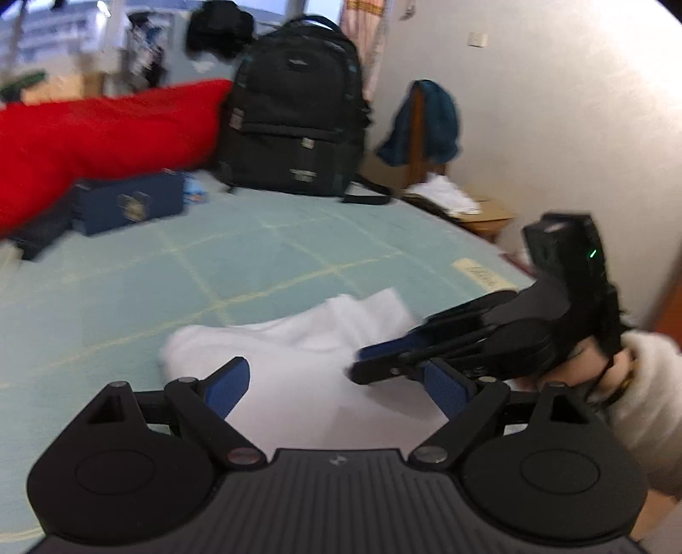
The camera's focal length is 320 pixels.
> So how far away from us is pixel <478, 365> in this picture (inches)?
Roughly 7 inches.
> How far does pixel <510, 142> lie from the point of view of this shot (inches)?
Its depth is about 51 inches.
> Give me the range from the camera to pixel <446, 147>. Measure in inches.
Close to 49 inches.
